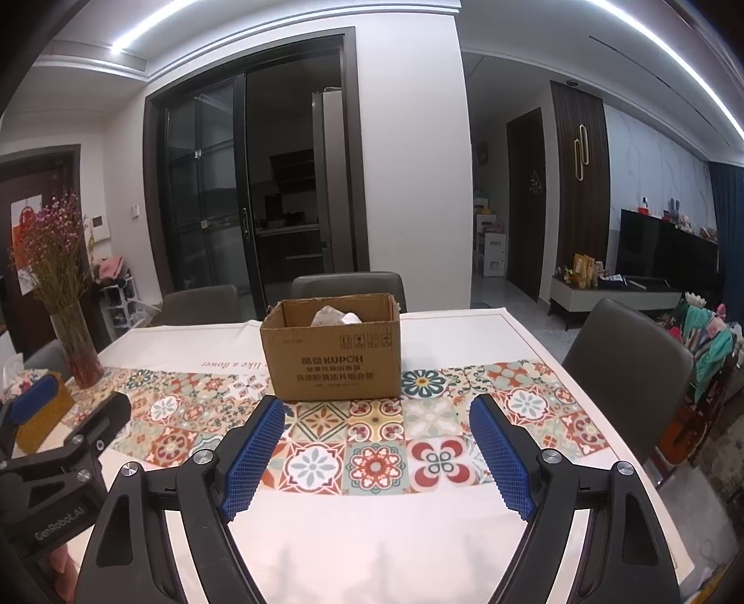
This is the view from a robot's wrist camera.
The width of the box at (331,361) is 227mm.
